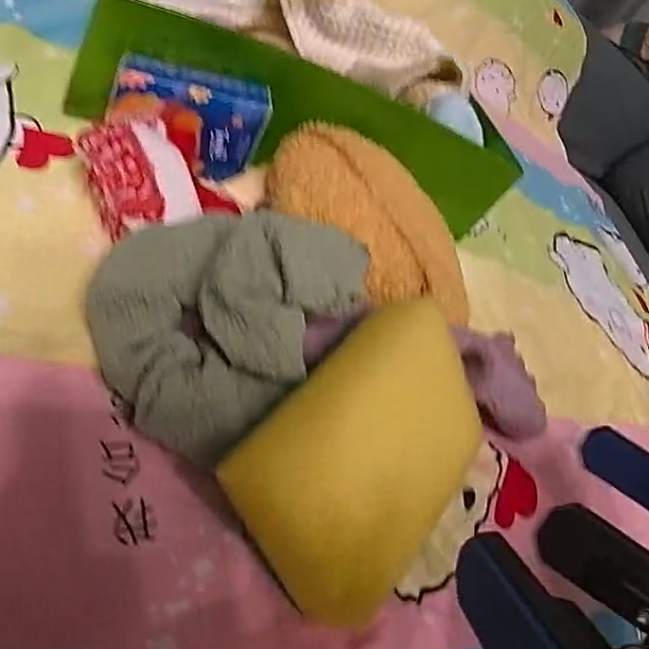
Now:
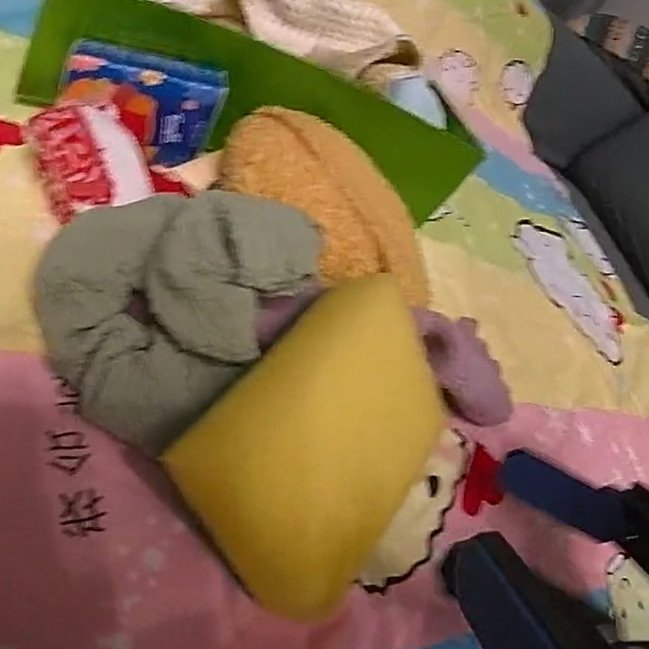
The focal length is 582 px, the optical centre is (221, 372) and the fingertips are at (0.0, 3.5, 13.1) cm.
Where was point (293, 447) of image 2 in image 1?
[337, 462]
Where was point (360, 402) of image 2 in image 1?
[402, 419]
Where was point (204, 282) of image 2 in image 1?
[255, 302]
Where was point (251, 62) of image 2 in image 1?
[295, 79]
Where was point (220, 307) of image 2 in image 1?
[270, 327]
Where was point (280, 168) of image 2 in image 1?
[325, 188]
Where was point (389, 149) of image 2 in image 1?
[430, 166]
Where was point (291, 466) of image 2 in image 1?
[335, 481]
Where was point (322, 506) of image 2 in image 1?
[363, 519]
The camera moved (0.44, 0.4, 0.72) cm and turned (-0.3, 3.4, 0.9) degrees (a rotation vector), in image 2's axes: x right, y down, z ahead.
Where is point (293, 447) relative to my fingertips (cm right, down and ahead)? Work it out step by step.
Match in image 1: (337, 462)
Lens distortion: too large to triangulate
Depth ~ 13.8 cm
Right of the camera = (x - centre x) * depth / focal length = (293 - 221) * 13.8 / 582 = 1.7 cm
Down from the camera = (y - centre y) * depth / focal length = (447 - 372) * 13.8 / 582 = 1.8 cm
Offset = (right, down, depth) - fingertips = (1.7, 1.8, 13.8) - (0.0, 3.5, 13.1) = (1.7, -1.7, 0.7) cm
Would closing now pinch that exact spot? maybe
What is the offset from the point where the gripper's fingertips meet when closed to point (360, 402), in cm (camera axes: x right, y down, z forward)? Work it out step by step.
Match in image 1: (402, 419)
Lens distortion: too large to triangulate
Depth ~ 15.5 cm
Right of the camera = (x - centre x) * depth / focal length = (360 - 221) * 15.5 / 582 = 3.7 cm
Down from the camera = (y - centre y) * depth / focal length = (402 - 372) * 15.5 / 582 = 0.8 cm
Offset = (right, down, depth) - fingertips = (3.7, 0.8, 15.5) - (0.0, 3.5, 13.1) = (3.7, -2.7, 2.4) cm
Would closing now pinch that exact spot? no
